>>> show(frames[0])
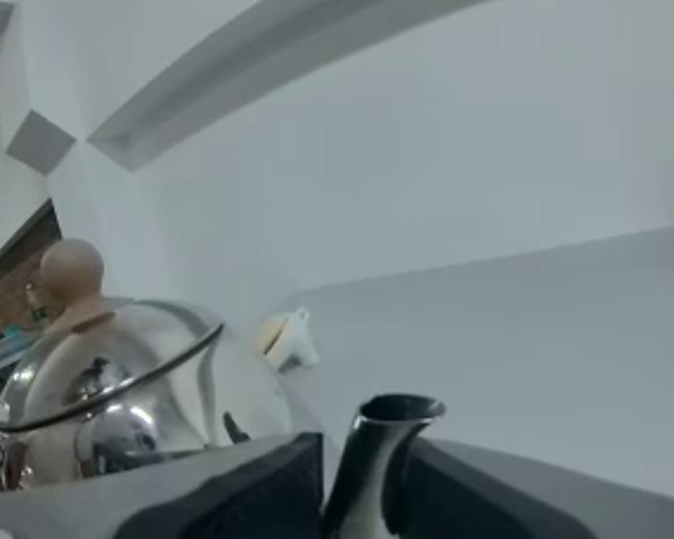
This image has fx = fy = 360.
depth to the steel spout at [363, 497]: 10 cm.
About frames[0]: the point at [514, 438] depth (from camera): 27 cm.
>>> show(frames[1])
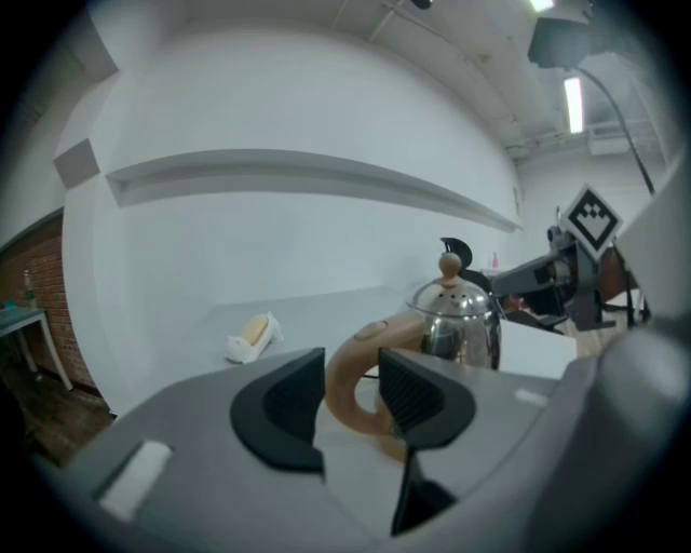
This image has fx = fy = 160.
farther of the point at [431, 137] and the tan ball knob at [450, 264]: The point at [431, 137].
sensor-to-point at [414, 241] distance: 112 cm.
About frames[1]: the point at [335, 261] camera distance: 91 cm.
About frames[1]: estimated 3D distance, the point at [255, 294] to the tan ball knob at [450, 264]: 85 cm.
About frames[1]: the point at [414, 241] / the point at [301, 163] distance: 88 cm.
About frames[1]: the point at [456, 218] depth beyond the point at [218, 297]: 63 cm.
